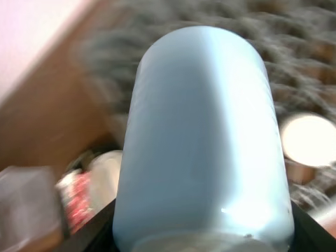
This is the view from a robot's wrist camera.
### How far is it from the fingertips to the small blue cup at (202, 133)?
4 cm

